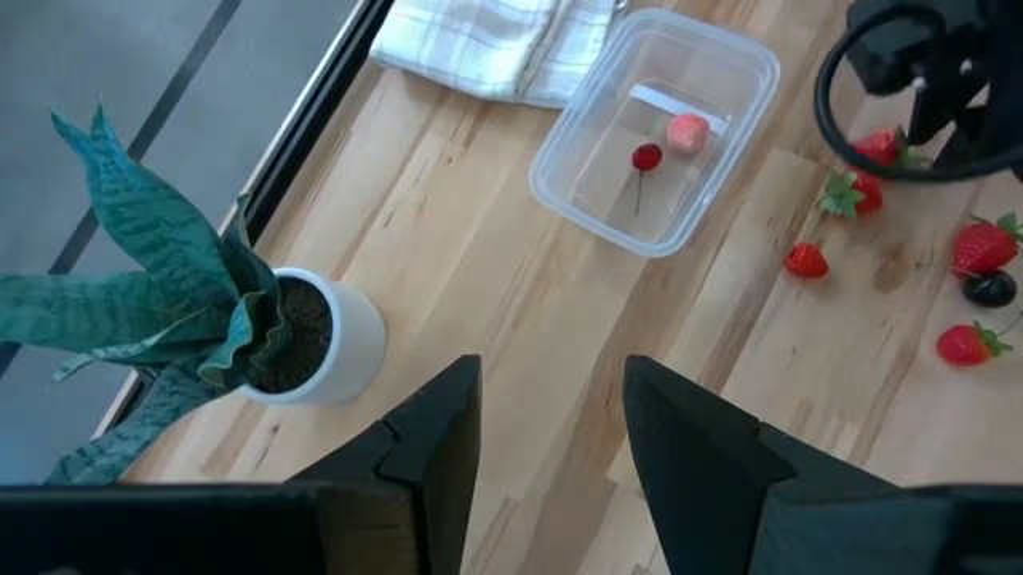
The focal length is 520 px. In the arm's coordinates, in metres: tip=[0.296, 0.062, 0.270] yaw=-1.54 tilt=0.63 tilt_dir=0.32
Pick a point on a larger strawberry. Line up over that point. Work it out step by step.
Larger strawberry: at (854, 198)
Spot straight below the gripper: (611, 412)
Error right in the image ≈ 0.177 m
Error up in the image ≈ 0.144 m
Image right, in the arm's axes = (cos(yaw), sin(yaw)) = (cos(-1.54), sin(-1.54)) = (0.031, -1.000)
Image up, in the arm's axes = (-sin(yaw), cos(yaw)) = (1.000, 0.031)
Move = error right × image right + error up × image up = 0.177 × (0.031, -1.000) + 0.144 × (1.000, 0.031) = (0.149, -0.173) m
Goal = tip + move = (0.296, 0.062) + (0.149, -0.173) = (0.445, -0.111) m
Distance to move = √(0.149² + (-0.173)²) = 0.228 m
Lined up before moving (within 0.02 m)? 0.228 ≥ 0.02, so no
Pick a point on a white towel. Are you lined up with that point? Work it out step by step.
White towel: at (509, 50)
Spot straight below the gripper: (611, 412)
Error right in the image ≈ -0.068 m
Error up in the image ≈ 0.294 m
Image right, in the arm's axes = (cos(yaw), sin(yaw)) = (cos(-1.54), sin(-1.54)) = (0.031, -1.000)
Image up, in the arm's axes = (-sin(yaw), cos(yaw)) = (1.000, 0.031)
Move = error right × image right + error up × image up = -0.068 × (0.031, -1.000) + 0.294 × (1.000, 0.031) = (0.292, 0.077) m
Goal = tip + move = (0.296, 0.062) + (0.292, 0.077) = (0.588, 0.139) m
Distance to move = √(0.292² + 0.077²) = 0.302 m
Lined up (within 0.02 m)? 0.302 ≥ 0.02, so no
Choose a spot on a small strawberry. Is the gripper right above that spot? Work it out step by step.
Small strawberry: at (985, 248)
Spot straight below the gripper: (611, 412)
Error right in the image ≈ 0.244 m
Error up in the image ≈ 0.100 m
Image right, in the arm's axes = (cos(yaw), sin(yaw)) = (cos(-1.54), sin(-1.54)) = (0.031, -1.000)
Image up, in the arm's axes = (-sin(yaw), cos(yaw)) = (1.000, 0.031)
Move = error right × image right + error up × image up = 0.244 × (0.031, -1.000) + 0.100 × (1.000, 0.031) = (0.108, -0.241) m
Goal = tip + move = (0.296, 0.062) + (0.108, -0.241) = (0.404, -0.179) m
Distance to move = √(0.108² + (-0.241)²) = 0.264 m
Lined up (within 0.02 m)? 0.264 ≥ 0.02, so no
